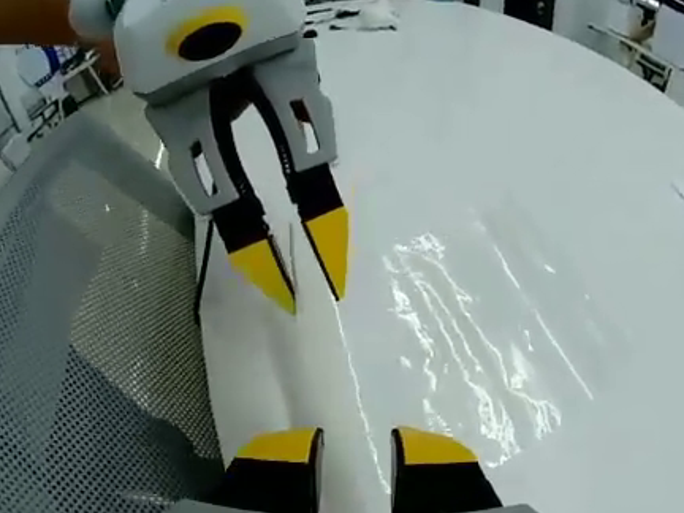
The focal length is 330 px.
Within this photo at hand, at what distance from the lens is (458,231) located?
0.257 meters

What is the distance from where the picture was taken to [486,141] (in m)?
0.341

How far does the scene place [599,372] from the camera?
0.166 meters

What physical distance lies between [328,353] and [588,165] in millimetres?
359

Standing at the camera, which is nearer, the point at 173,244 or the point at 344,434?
the point at 344,434

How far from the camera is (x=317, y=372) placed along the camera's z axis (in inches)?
7.70

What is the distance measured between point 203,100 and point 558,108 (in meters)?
0.504

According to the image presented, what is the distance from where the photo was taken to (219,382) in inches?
7.74

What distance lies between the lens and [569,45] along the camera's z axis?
736 mm

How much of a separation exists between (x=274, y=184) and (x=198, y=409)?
0.707 ft

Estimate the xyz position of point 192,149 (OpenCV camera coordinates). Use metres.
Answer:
(-0.071, -0.051, 0.142)

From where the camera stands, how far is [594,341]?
18.2 centimetres

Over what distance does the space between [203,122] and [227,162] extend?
0.023 m

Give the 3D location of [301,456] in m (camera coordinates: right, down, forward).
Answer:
(-0.011, 0.053, 0.077)

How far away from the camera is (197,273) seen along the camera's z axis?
279mm

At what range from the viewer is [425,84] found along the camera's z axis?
454mm

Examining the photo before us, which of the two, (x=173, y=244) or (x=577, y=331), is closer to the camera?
(x=577, y=331)

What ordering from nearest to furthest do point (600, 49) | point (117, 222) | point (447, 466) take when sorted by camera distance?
point (447, 466) → point (117, 222) → point (600, 49)

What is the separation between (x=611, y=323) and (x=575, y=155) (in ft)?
0.761

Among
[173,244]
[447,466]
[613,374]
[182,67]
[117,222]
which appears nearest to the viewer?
[447,466]

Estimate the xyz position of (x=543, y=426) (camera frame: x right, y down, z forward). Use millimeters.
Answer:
(120, 101, 154)

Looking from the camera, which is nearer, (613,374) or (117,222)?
(613,374)

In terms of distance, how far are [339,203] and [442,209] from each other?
144 mm
